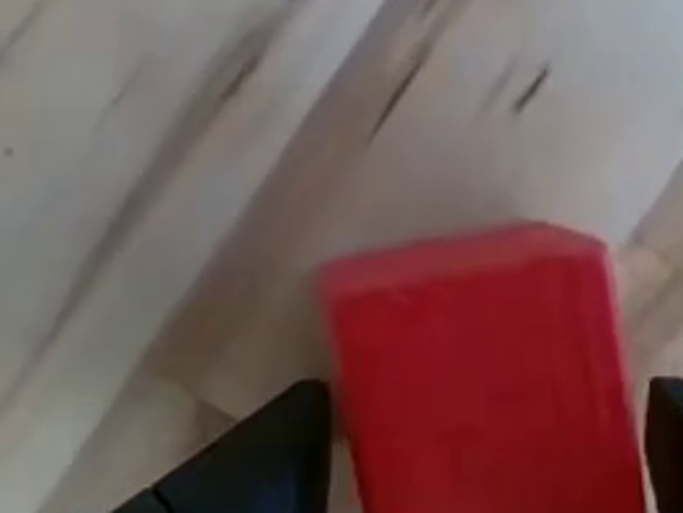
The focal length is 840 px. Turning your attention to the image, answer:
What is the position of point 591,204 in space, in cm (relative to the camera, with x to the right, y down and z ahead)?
(3.3, -0.7, 10.6)

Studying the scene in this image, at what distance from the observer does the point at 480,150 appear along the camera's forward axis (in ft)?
0.343

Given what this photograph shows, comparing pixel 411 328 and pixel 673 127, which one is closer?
pixel 411 328

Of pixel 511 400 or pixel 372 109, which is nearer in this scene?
pixel 511 400

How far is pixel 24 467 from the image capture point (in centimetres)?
10.8

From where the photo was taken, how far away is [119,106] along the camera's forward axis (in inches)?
4.03

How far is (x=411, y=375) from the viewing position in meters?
0.081

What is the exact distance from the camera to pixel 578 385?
8.1 centimetres

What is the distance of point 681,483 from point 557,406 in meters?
0.021

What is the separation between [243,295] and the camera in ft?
0.347

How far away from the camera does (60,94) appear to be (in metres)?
0.102

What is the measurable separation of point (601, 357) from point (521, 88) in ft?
0.127

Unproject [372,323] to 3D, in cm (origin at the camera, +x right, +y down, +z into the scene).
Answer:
(0.3, 0.6, 8.1)

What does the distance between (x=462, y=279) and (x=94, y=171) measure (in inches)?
1.92

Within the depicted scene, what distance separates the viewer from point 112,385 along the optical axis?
0.350ft

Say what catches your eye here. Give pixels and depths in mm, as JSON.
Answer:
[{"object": "short red block", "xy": [475, 362], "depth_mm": 81}]
